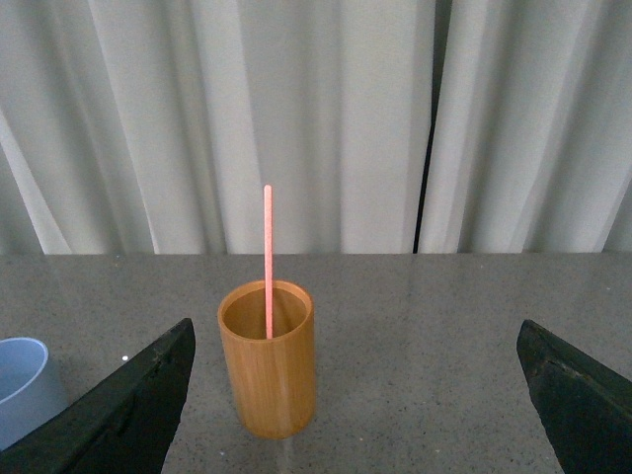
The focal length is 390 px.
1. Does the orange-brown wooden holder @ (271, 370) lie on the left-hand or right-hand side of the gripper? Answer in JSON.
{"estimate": "left"}
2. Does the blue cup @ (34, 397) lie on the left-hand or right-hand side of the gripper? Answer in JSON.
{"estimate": "left"}
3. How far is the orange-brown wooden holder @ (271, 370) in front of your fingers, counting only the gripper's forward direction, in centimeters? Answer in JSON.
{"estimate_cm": 14.5}
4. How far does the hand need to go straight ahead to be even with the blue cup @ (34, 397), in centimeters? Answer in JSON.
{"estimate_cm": 12.6}
